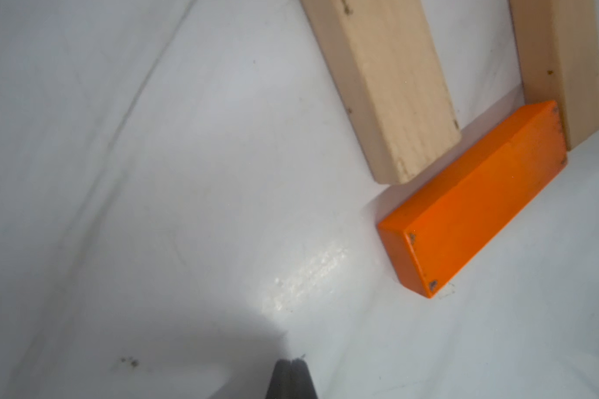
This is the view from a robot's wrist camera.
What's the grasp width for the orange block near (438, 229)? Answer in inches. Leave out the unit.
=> 1.2
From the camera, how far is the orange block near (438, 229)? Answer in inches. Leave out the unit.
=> 4.0
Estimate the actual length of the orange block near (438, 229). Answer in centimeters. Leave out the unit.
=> 9.0
